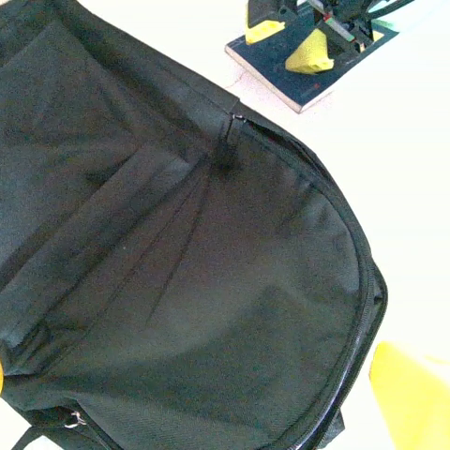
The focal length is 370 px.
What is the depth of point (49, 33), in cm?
30.9
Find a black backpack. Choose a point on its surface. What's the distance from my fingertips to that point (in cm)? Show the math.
Where the fingertips would meet: pixel (185, 359), depth ≈ 9.3 cm
Black backpack: pixel (159, 262), depth ≈ 29.1 cm
Forward = object depth - fingertip depth = 29.1 - 9.3 = 19.8 cm
Right of the fingertips ≈ -1.7 cm
Down from the fingertips ≈ -0.3 cm
Total distance = sqrt(forward^2 + right^2 + down^2) = sqrt(19.8^2 + (-1.7)^2 + (-0.3)^2) = 19.9 cm
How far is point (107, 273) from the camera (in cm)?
28.3
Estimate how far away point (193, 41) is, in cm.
46.9
